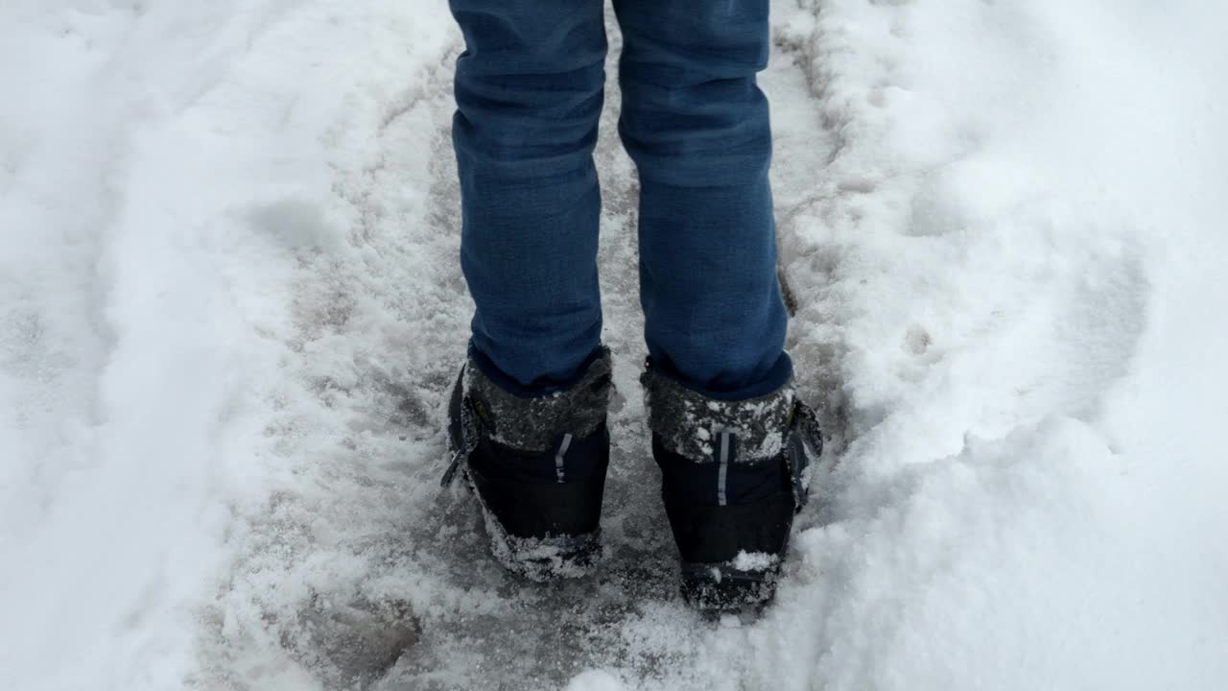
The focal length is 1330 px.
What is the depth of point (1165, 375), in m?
1.03
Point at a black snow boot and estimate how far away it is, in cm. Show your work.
Position in the image: (729, 485)
Edge pixels: (724, 401), (740, 607)
Size in the image = √((740 - 724)² + (607 - 401)²) = 207 px
True size ≈ 15.5 cm
Distance from the camera = focal length × true size / size in the image = 1330 × 15.5 / 207 = 99.6 cm
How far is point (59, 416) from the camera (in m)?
1.09
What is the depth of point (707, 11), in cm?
84.1
